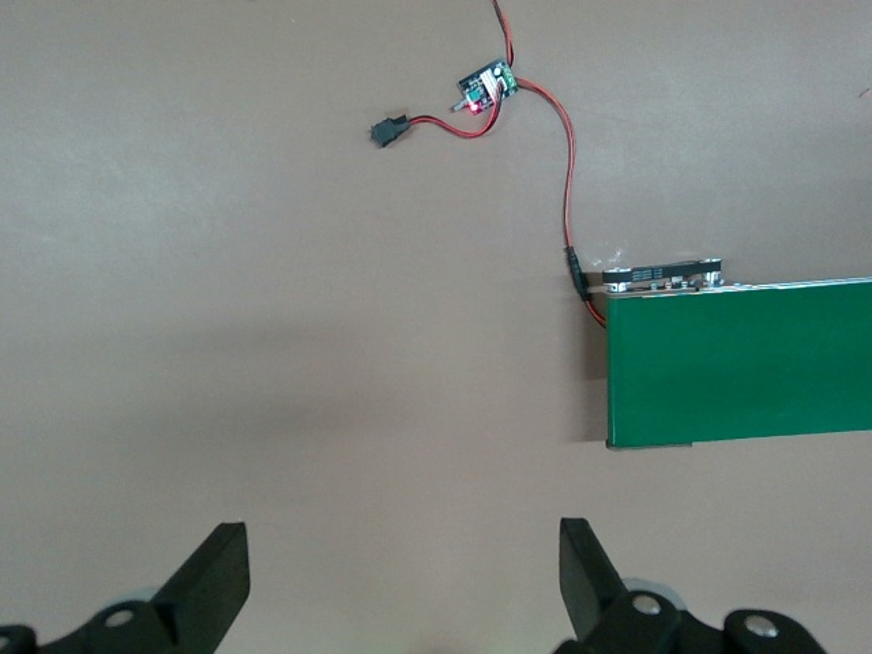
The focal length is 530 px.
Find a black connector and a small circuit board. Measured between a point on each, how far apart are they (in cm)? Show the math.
Black connector: pixel (388, 130), depth ≈ 51.7 cm
Small circuit board: pixel (492, 82), depth ≈ 50.9 cm
Difference across the image ≈ 11.0 cm
Depth difference = 51.7 - 50.9 = 0.8 cm
Distance = sqrt(difference across the image^2 + depth difference^2) = sqrt(11.0^2 + 0.8^2) = 11.0 cm
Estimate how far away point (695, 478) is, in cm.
60.0
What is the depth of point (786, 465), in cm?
59.4
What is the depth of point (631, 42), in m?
0.508
